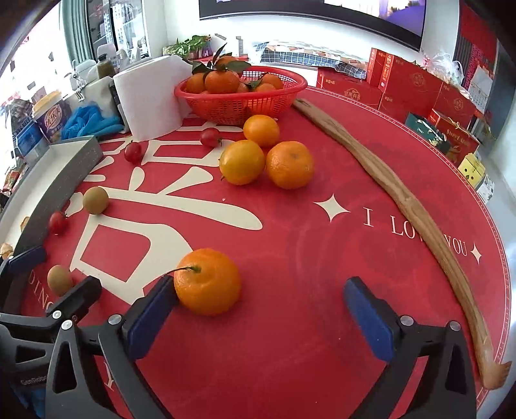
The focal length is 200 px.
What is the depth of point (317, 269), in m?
0.120
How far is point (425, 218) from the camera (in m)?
0.135
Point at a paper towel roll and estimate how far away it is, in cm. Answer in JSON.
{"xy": [145, 86], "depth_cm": 15.8}
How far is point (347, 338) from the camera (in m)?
0.094
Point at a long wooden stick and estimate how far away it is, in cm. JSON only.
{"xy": [431, 233], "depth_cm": 12.5}
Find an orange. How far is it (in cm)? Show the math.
Pixel: (289, 166)
Edge pixels: (266, 165), (313, 165)
Span in the image = 313 − 266 = 47 px
Physical span ≈ 3.5 cm
Depth = focal length × physical span ÷ span in the image = 200 × 3.5 ÷ 47 = 14.9 cm
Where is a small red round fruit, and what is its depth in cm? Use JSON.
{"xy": [210, 136], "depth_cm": 18.2}
